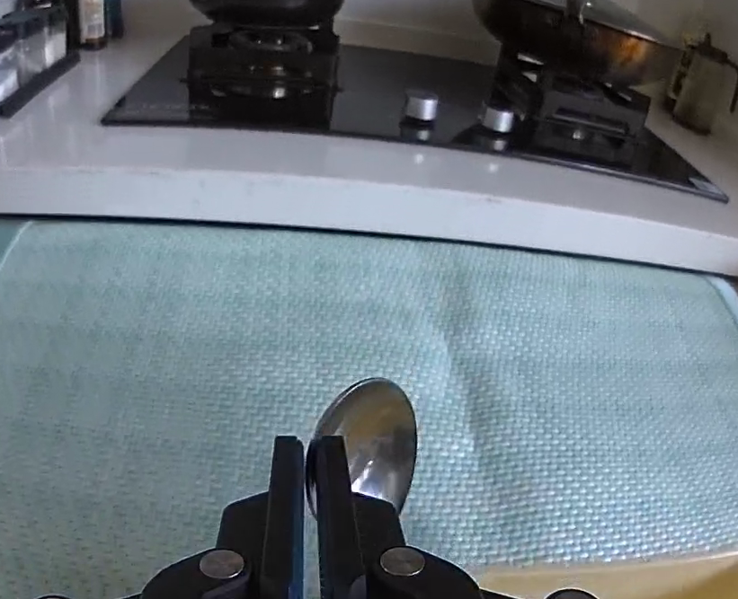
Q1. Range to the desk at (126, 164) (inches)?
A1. 16.9 inches

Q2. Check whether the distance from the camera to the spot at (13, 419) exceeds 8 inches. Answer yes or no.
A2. Yes

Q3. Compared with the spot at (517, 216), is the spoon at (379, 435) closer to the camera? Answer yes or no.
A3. Yes

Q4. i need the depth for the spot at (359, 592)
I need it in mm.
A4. 75 millimeters

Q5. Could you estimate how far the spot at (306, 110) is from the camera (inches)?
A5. 22.3 inches

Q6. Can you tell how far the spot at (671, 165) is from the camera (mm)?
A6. 656 millimeters

